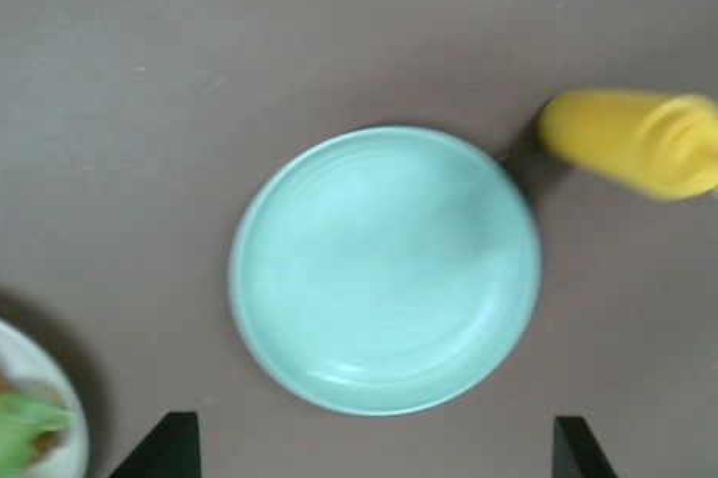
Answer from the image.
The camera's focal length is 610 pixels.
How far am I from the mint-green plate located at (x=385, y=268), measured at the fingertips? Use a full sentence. The gap from the gripper tips to the mint-green plate located at (x=385, y=268) is around 24.7 centimetres.
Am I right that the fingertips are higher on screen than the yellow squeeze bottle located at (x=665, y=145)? No.
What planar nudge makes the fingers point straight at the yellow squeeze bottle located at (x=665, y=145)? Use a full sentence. Centering the claw on the yellow squeeze bottle located at (x=665, y=145) means moving it 12.0 centimetres to the right and 7.6 centimetres up.
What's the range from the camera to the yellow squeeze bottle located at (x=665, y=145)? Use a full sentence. The range from the camera to the yellow squeeze bottle located at (x=665, y=145) is 26.8 centimetres.
